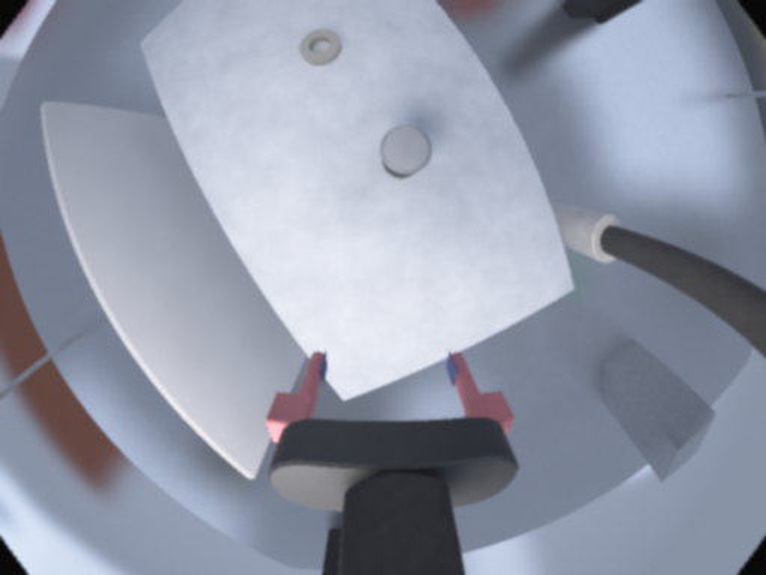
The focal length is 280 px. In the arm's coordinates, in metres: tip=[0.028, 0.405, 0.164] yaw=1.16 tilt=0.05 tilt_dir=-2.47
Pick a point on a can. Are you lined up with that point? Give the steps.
Can: pixel (404, 150)
Where the gripper would land: (388, 263)
Offset right in the picture ≈ 0.011 m
Offset up in the picture ≈ 0.154 m
Picture right, in the arm's axes = (cos(yaw), sin(yaw)) = (cos(1.16), sin(1.16)) = (0.399, 0.917)
Picture up, in the arm's axes = (-sin(yaw), cos(yaw)) = (-0.917, 0.399)
Move = offset right × picture right + offset up × picture up = 0.011 × (0.399, 0.917) + 0.154 × (-0.917, 0.399) = (-0.137, 0.072) m
New position = tip + move = (0.028, 0.405) + (-0.137, 0.072) = (-0.109, 0.477) m
Length of the move = √((-0.137)² + 0.072²) = 0.155 m
Lined up (within 0.02 m)? 0.155 ≥ 0.02, so no
